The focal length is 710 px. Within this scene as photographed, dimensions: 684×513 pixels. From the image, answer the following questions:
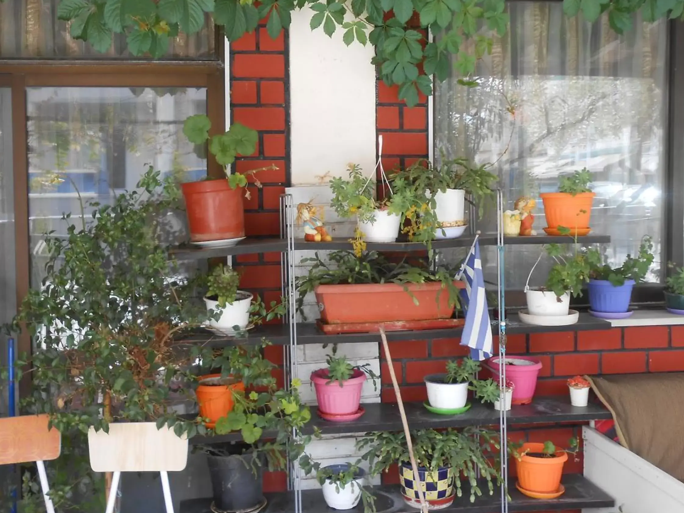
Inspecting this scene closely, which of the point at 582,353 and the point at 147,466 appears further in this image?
the point at 582,353

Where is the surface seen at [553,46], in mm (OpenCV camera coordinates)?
(873, -871, 2971)

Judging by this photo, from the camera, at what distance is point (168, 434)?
2.22m

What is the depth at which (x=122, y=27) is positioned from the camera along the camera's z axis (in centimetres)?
218

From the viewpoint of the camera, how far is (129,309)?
2417mm

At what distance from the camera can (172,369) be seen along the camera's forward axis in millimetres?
2243

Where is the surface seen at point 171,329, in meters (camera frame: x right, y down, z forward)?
(-0.56, 0.24, 2.31)

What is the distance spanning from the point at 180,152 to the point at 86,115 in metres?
0.39

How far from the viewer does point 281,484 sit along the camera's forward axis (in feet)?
8.90

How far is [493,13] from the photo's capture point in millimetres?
2510

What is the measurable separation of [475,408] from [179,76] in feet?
5.49

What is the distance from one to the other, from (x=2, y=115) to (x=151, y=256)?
38.0 inches

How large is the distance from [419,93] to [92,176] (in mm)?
1307

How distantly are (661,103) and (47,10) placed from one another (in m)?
2.52

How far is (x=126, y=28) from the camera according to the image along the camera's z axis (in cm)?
230

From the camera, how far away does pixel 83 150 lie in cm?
272

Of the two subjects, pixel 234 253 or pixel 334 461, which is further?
pixel 334 461

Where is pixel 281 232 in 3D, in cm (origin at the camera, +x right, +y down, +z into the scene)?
(-22, -9, 259)

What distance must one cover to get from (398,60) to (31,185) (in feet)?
4.86

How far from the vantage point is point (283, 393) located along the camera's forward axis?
2.33m

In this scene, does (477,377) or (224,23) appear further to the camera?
(477,377)
